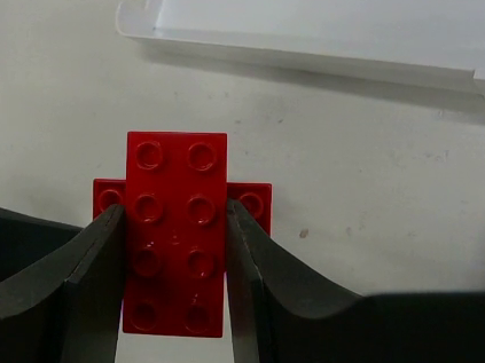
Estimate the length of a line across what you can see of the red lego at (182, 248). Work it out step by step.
Actual size ≈ 6.1 cm
Endpoints: (182, 133), (182, 334)
Apparent size = 334 - 133 = 201 px
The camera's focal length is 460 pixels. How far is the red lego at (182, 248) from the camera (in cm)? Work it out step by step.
Depth = focal length · actual size / apparent size = 460 · 6.1 / 201 = 14.0 cm
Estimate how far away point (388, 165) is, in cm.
21.8
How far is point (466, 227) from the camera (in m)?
0.19
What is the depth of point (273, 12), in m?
0.27
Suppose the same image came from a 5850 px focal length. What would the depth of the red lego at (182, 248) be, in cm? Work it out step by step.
Depth = focal length · actual size / apparent size = 5850 · 6.1 / 201 = 177.5 cm
